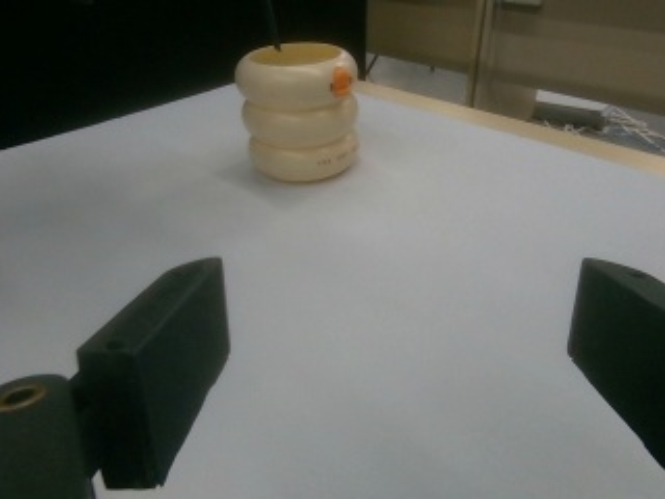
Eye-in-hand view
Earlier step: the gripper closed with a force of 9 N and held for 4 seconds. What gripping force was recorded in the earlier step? 9 N
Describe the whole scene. A cream container shaped like three stacked rings stands on a white tabletop, with a thin dark stick poking out of its top and a small orange detail on its side. Two dark gripper fingers are spread apart in the foreground. Behind the table are a dark area on the left and beige panels with some pale cables on the floor on the right.
Is the spot at (98, 179) nearer the camera than the white table near (458, 260), or is it the reverse? Use a full sentence. Checking the spot at (98, 179) against the white table near (458, 260), the one with less depth is the white table near (458, 260).
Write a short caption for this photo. Open gripper facing a cream ringed container
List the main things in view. cream ringed container, dark stick, white tabletop, two gripper fingers, cables
I need to know which is nearer the camera, the spot at (312, 192) or the spot at (323, 302). Use a full sentence. For the spot at (312, 192) versus the spot at (323, 302), closer to the camera is the spot at (323, 302).
